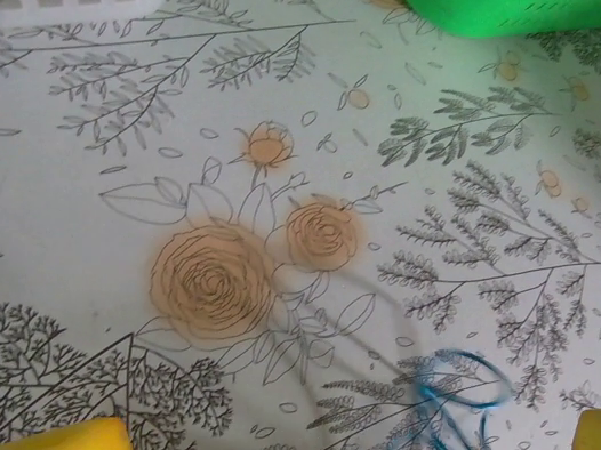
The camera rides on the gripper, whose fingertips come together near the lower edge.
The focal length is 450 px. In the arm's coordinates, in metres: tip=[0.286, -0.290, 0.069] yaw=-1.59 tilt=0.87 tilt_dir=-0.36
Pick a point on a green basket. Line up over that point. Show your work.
Green basket: pixel (466, 17)
Spot straight below the gripper: (292, 438)
Offset right in the image ≈ 0.069 m
Offset up in the image ≈ 0.173 m
Image right, in the arm's axes = (cos(yaw), sin(yaw)) = (cos(-1.59), sin(-1.59)) = (-0.019, -1.000)
Image up, in the arm's axes = (-sin(yaw), cos(yaw)) = (1.000, -0.019)
Move = offset right · image right + offset up · image up = 0.069 · (-0.019, -1.000) + 0.173 · (1.000, -0.019) = (0.172, -0.072) m
Target = tip + move = (0.286, -0.290) + (0.172, -0.072) = (0.458, -0.362) m
Distance to move = √(0.172² + (-0.072)²) = 0.186 m
Lined up already (within 0.02 m)? 0.186 ≥ 0.02, so no
